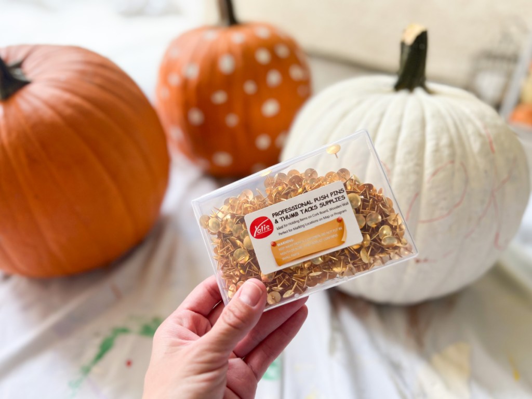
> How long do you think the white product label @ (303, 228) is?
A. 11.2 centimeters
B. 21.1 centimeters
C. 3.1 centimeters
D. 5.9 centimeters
D
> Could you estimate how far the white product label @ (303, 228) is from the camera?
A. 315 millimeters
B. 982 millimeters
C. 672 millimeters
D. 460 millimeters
A
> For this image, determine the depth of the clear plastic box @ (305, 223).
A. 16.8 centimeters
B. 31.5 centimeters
B
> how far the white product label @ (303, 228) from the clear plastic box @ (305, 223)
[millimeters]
3 millimeters.
